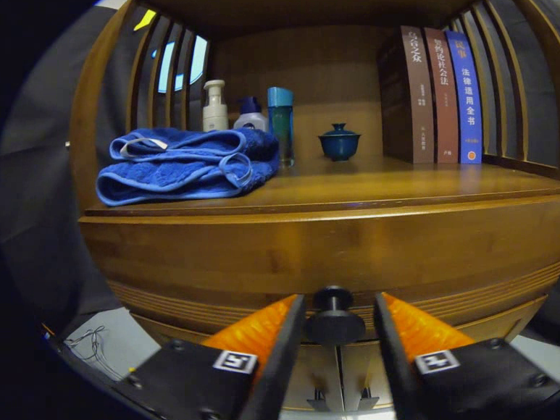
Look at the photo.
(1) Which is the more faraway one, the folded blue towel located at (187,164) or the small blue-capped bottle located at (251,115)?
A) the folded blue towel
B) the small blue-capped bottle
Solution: B
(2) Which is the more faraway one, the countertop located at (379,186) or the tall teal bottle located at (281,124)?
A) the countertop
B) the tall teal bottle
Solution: B
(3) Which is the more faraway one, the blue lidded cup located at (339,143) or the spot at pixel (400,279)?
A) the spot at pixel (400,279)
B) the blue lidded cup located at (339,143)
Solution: B
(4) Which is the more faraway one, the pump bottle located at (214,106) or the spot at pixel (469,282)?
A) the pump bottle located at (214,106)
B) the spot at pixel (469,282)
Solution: A
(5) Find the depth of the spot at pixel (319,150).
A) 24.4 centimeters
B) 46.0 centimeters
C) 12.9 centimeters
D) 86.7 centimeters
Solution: B
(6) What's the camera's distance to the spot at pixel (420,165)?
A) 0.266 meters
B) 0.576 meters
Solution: A
